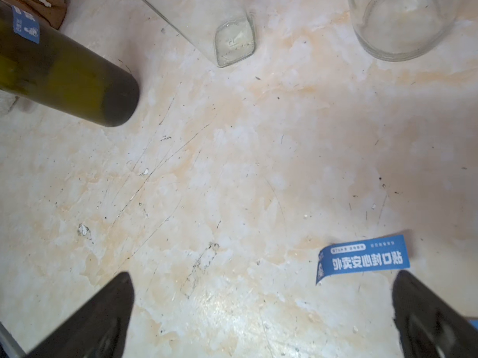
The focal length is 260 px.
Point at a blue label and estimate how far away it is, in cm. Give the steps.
Position in the image: (382, 253)
Endpoints: (318, 265), (406, 249)
Apparent span = sqrt((406 - 318)**2 + (265 - 249)**2) = 89 px
Physical span ~ 6.4 cm
Depth = focal length * physical span / apparent span = 260 * 6.4 / 89 = 18.7 cm
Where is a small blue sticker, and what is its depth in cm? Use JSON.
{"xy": [26, 27], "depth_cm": 25.4}
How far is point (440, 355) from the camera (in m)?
0.078
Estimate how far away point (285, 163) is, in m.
0.245
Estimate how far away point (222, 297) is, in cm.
23.9
